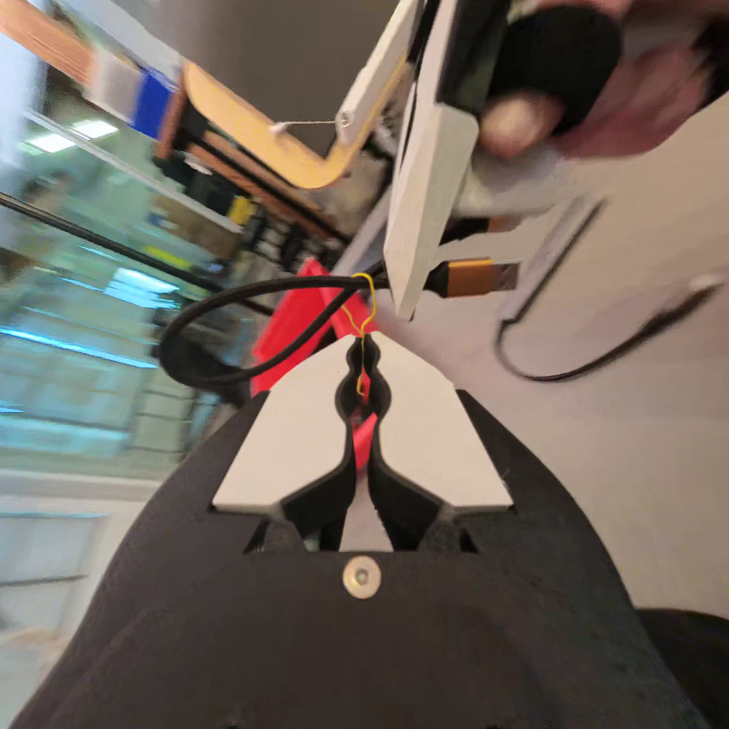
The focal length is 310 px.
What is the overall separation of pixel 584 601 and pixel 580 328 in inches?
9.61

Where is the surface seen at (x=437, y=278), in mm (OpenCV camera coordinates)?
(29, -34, 119)

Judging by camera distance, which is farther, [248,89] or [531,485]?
[248,89]

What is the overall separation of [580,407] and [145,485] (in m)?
5.552

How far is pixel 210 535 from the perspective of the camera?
58mm

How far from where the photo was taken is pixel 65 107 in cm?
319.7

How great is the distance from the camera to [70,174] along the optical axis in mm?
3731

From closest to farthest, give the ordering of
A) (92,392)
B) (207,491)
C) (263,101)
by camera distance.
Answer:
1. (207,491)
2. (263,101)
3. (92,392)

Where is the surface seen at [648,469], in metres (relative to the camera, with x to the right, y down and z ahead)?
(0.174, 0.064, 0.187)

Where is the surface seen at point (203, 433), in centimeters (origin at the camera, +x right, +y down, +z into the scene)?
(-233.0, 99.6, 442.1)

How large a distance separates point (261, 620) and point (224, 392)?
1.158 meters

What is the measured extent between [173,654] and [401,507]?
4.4 centimetres

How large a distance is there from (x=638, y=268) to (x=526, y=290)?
0.077 meters

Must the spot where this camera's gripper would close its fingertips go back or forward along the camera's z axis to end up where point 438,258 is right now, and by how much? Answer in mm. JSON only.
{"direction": "forward", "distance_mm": 256}

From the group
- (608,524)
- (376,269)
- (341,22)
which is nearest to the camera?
(376,269)

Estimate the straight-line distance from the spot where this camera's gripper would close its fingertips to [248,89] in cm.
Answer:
36.8

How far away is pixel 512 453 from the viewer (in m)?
0.074

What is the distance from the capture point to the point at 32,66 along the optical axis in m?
2.523

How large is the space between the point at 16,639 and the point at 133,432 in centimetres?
392.0

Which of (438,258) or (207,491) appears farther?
(438,258)

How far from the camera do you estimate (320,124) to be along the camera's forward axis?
0.314 m

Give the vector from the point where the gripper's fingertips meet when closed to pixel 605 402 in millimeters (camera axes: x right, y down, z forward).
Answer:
(169, 38, 71)

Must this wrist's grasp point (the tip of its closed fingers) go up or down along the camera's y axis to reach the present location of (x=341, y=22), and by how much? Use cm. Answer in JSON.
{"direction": "up", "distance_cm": 31.3}

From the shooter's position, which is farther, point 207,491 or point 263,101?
point 263,101

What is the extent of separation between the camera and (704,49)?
4.17 inches

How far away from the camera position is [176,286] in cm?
487.5

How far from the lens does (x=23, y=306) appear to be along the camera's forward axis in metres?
4.906
